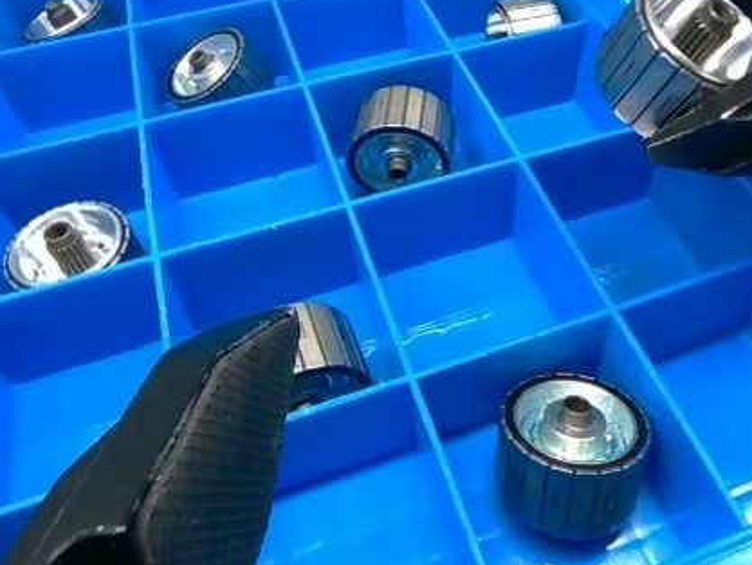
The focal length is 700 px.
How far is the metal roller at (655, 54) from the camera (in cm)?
14.4
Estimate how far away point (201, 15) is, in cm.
24.6
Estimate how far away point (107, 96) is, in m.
0.25
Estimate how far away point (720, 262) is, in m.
0.20
